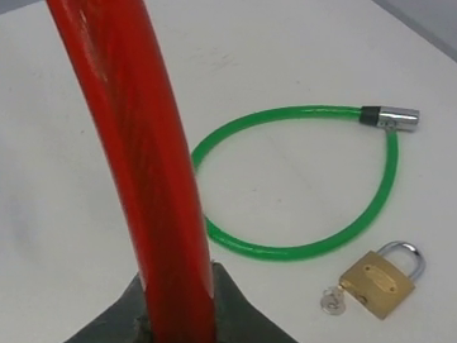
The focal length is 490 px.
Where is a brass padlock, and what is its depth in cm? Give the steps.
Position in the image: (372, 280)
Endpoints: (366, 254), (407, 296)
Span in pixels = sqrt((407 - 366)^2 + (296 - 254)^2) = 59 px
Real span: about 4.7 cm
Distance from the camera = focal length * real span / span in pixels = 490 * 4.7 / 59 = 39.0 cm
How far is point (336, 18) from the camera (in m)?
0.64
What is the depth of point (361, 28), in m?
0.63
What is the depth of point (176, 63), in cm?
61.4
